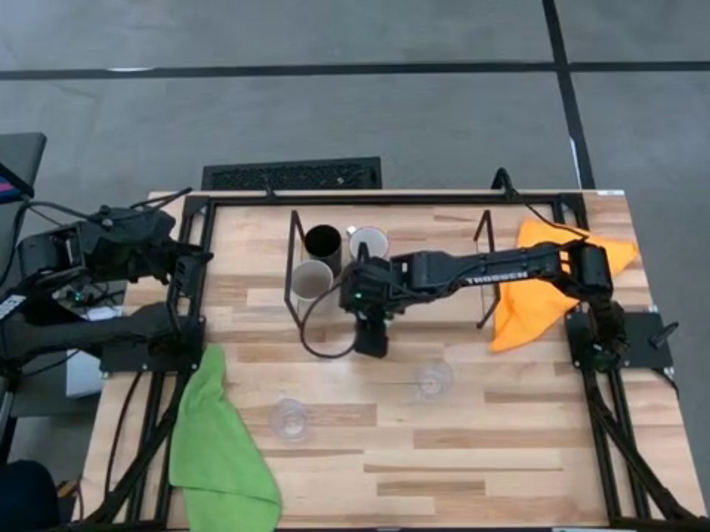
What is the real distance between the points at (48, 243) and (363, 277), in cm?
43.9
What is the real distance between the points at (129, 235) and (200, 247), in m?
0.21
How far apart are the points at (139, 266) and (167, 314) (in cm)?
23.3
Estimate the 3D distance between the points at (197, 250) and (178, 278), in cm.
12.0
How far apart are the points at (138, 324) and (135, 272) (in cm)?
21.9
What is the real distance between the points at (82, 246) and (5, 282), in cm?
12.4
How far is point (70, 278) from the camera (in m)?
0.64
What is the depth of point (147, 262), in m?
0.72
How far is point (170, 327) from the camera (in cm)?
91.3
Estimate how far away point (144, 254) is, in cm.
72.3
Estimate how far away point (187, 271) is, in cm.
71.5
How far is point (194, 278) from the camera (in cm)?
72.5
